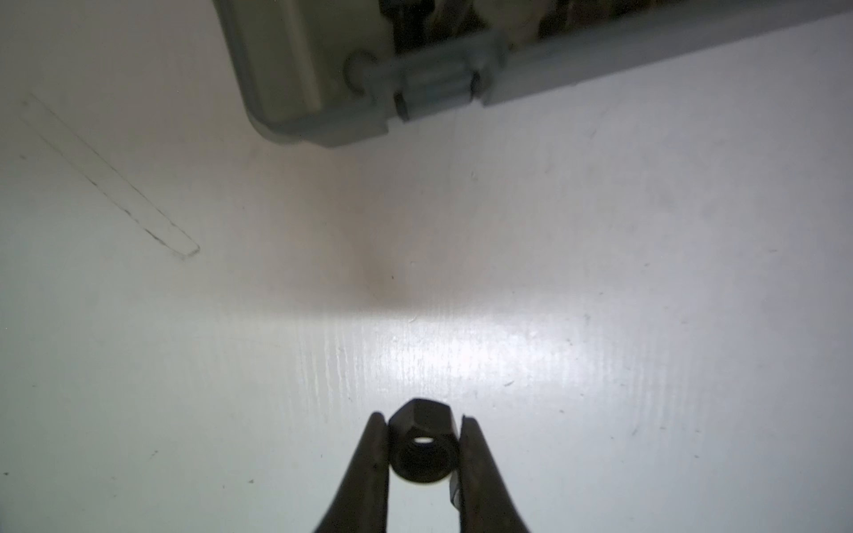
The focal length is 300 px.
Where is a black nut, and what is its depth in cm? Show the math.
Location: (422, 426)
Endpoints: (389, 441), (457, 439)
Size in pixels = sqrt((457 - 389)**2 + (441 - 439)**2) = 68 px
Physical size ~ 1.9 cm
Distance from the camera = focal length * physical size / size in pixels = 300 * 1.9 / 68 = 8.4 cm
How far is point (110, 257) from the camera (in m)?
0.141
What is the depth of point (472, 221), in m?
0.134
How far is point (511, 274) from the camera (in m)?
0.139
